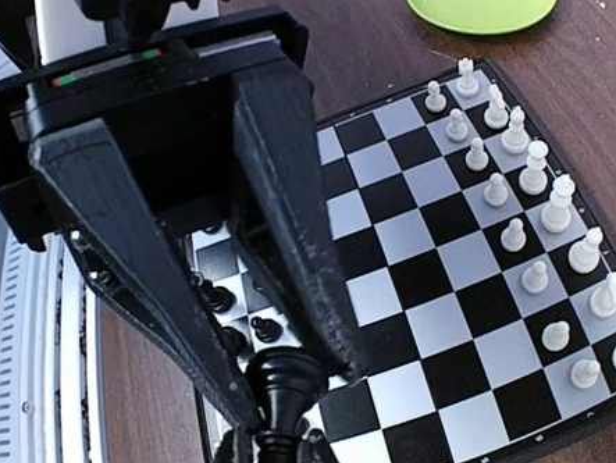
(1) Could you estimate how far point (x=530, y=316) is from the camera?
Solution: 0.251 metres
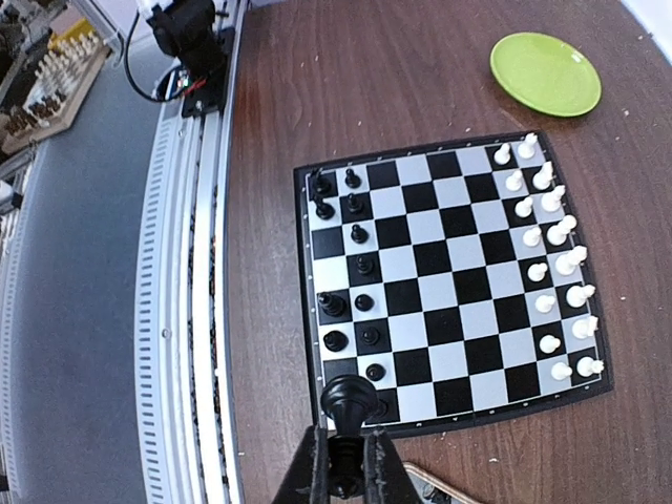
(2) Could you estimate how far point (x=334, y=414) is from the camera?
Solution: 0.103 metres
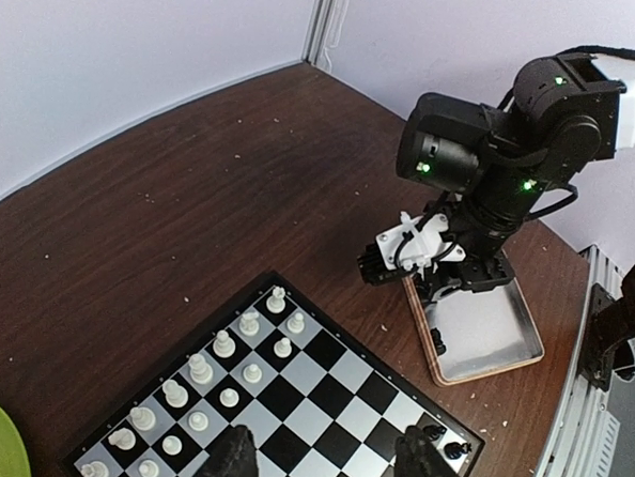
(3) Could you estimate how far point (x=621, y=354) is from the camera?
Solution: 0.416 metres
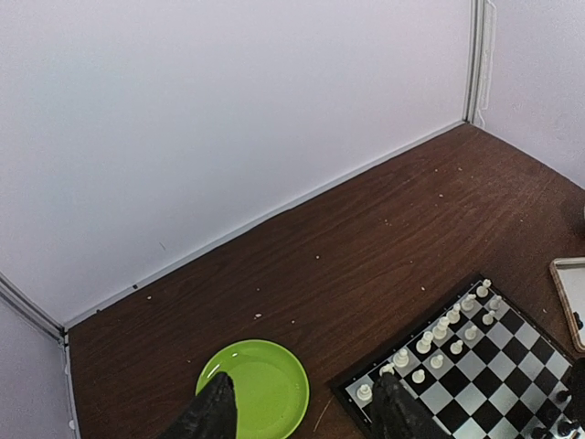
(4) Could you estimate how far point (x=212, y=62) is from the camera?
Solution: 0.404 metres
